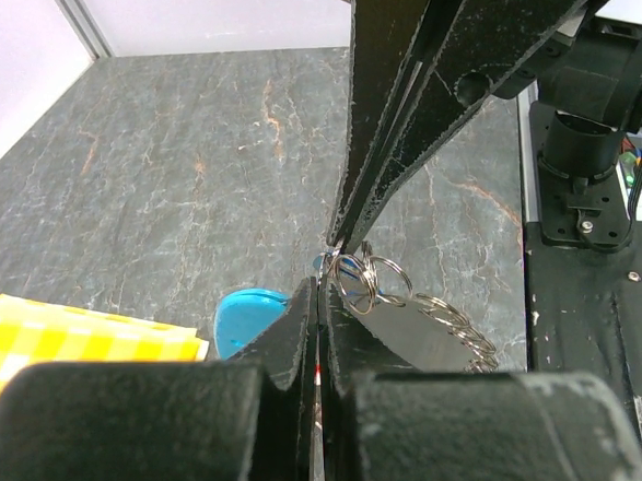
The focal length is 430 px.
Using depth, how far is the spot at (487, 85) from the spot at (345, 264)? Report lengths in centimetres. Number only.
7.6

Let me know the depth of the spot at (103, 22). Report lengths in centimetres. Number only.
75.6

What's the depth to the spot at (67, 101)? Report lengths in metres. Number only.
0.689

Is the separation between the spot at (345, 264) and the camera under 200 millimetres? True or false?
True

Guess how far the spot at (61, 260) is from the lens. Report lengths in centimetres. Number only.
46.9

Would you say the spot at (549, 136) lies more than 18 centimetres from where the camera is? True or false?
True

